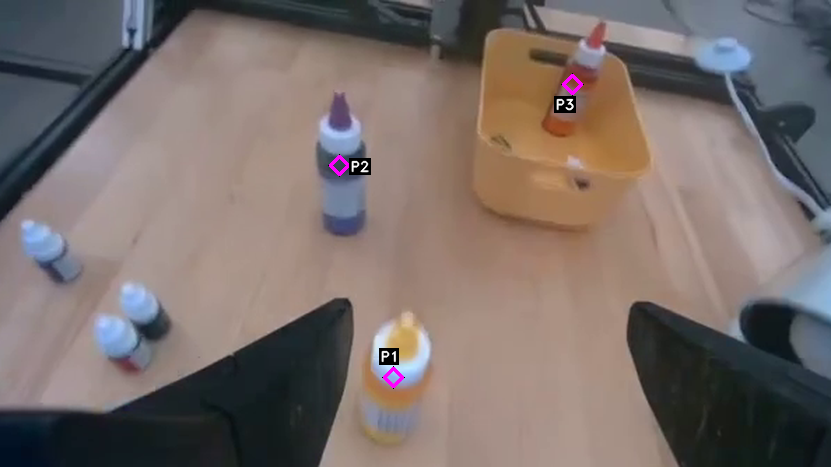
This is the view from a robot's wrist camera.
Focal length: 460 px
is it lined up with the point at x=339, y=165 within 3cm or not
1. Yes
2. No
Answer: 2
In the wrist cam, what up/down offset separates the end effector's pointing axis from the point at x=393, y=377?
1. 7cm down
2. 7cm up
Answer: 1
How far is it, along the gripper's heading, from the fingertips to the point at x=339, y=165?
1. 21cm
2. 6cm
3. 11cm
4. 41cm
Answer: 1
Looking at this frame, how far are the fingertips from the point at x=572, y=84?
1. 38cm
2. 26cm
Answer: 1
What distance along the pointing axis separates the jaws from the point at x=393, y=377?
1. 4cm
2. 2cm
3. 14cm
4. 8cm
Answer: 4
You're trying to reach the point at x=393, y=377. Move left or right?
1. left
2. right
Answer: 1
